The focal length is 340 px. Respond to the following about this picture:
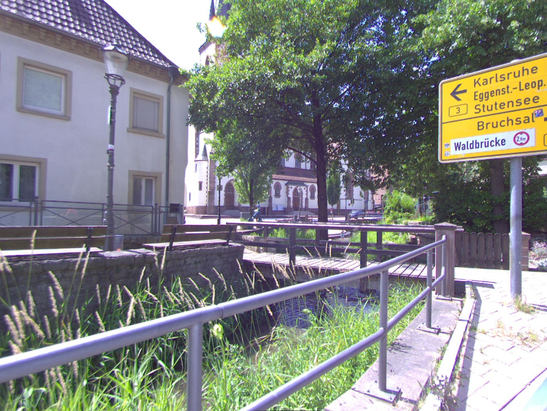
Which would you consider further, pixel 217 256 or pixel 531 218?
pixel 531 218

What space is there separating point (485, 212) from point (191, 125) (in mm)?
12799

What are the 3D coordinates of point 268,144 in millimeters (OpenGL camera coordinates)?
(-186, 2428, -14123)

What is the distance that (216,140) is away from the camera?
57.8 ft

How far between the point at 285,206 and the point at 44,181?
53484 millimetres

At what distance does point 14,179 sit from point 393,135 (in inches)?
574

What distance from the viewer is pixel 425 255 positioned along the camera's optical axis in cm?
608

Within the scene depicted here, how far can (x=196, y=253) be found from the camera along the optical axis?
665cm

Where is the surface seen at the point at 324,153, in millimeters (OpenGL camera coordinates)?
(2470, 2382, -16176)

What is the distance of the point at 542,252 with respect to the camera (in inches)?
331

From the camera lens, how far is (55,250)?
502 centimetres

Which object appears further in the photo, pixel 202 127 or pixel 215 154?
pixel 215 154

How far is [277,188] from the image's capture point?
62.6 meters

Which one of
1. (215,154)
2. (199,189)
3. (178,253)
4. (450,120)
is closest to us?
(450,120)

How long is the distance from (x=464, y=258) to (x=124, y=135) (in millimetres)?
11559

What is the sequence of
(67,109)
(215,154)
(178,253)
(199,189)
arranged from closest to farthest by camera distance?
(178,253) → (67,109) → (215,154) → (199,189)

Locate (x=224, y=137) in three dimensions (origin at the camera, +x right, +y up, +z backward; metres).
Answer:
(-2.49, 3.36, -17.63)

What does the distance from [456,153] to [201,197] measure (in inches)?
2064

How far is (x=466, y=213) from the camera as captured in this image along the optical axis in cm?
1443

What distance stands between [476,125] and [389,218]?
23.3 metres

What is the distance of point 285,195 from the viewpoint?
6358 centimetres

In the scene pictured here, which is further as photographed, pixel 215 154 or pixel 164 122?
pixel 215 154

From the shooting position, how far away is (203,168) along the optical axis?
55431 millimetres
